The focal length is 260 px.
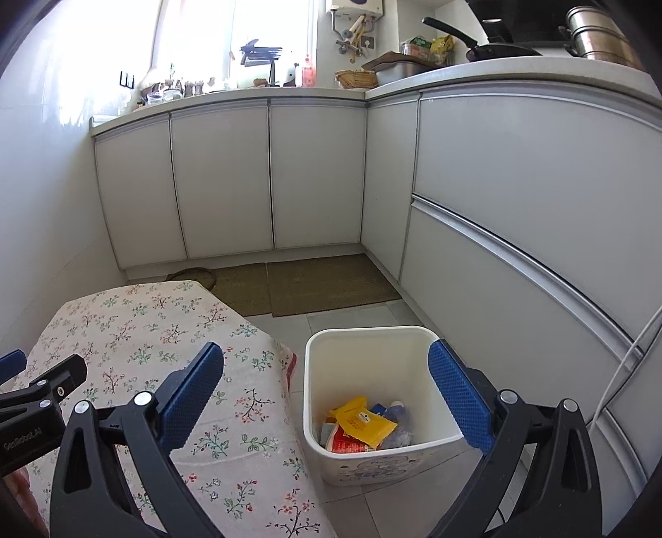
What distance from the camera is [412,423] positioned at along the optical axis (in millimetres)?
442

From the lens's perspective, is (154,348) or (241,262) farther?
(241,262)

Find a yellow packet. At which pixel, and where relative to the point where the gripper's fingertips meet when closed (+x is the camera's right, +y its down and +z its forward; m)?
(362, 422), offset (0.063, 0.225, 0.262)

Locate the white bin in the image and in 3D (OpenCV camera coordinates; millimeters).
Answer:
(352,468), at (34, 255, 262)

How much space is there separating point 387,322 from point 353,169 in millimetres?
635

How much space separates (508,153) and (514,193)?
0.254ft

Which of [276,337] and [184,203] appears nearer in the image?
[276,337]

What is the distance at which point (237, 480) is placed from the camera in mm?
196

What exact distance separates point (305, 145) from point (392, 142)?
346 millimetres

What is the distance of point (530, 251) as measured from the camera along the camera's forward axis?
34.6cm

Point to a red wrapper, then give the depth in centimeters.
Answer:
[344, 443], 36.0 centimeters

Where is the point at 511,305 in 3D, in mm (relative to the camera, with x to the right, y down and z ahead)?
(362, 62, 399)

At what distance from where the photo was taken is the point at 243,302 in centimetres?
91.1

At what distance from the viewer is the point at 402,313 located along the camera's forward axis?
873 mm

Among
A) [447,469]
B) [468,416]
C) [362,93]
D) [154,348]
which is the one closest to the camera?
[468,416]

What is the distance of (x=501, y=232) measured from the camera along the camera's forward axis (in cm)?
41.1

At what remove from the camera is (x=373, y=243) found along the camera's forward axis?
1046mm

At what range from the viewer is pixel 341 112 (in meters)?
0.88

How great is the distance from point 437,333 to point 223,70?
5.730ft

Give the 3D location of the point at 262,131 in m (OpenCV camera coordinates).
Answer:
(-0.242, -0.543, 0.849)
